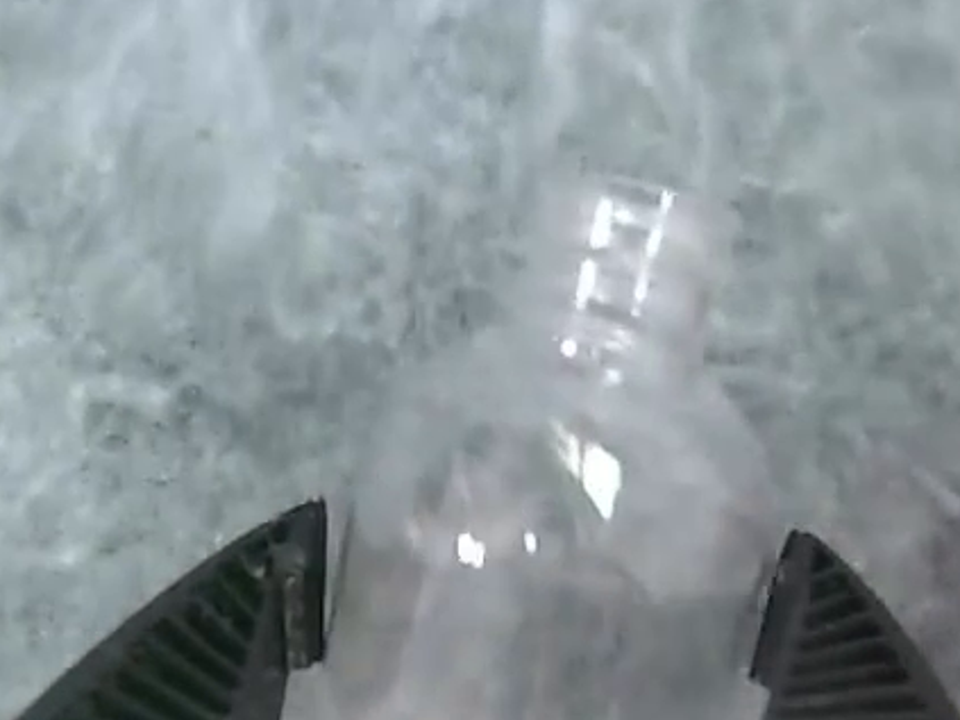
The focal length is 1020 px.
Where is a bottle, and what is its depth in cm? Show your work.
Pixel: (557, 548)
Edges: (349, 523), (743, 613)
Apparent span = √((743 − 349)² + (613 − 523)²) = 404 px
True span ≈ 5.0 cm
Distance = focal length × true span ÷ apparent span = 1020 × 5.0 ÷ 404 = 12.6 cm
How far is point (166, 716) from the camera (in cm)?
9.6
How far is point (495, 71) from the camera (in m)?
0.114
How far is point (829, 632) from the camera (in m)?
0.107
